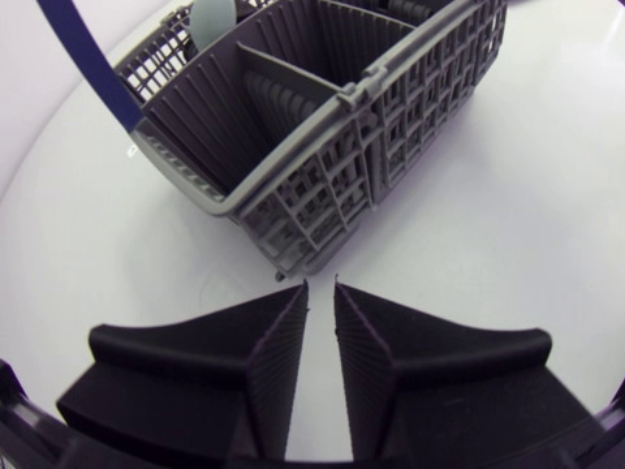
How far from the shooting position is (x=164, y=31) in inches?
5.14

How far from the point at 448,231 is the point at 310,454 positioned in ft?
0.559

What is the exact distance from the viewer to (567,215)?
0.515ft

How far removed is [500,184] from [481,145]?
3.5cm

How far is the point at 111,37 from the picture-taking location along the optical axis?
0.399 meters

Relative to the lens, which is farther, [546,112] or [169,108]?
[546,112]

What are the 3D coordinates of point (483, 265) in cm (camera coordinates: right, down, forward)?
(10.8, 2.1, 16.5)

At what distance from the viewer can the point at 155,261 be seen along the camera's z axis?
21.8cm

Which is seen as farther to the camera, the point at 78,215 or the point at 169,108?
the point at 78,215

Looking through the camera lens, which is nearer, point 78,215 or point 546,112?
point 546,112

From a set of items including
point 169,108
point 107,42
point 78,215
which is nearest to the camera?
point 169,108

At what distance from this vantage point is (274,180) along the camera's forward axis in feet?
0.273

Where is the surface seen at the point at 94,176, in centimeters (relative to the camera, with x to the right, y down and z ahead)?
(-26.0, -6.3, 27.6)

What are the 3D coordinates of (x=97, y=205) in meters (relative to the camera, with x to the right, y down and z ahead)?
(-0.235, -0.027, 0.259)

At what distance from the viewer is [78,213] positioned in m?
0.265

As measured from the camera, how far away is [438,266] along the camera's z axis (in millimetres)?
172

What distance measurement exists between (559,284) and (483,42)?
16.7 cm

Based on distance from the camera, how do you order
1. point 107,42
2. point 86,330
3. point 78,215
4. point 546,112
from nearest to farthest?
point 546,112 < point 86,330 < point 78,215 < point 107,42

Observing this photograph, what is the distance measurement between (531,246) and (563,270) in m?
0.032

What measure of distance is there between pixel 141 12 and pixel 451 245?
693 mm

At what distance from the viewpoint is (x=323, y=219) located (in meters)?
0.124

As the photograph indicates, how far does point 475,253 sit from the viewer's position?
0.168 m

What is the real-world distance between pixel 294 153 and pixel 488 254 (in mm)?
149
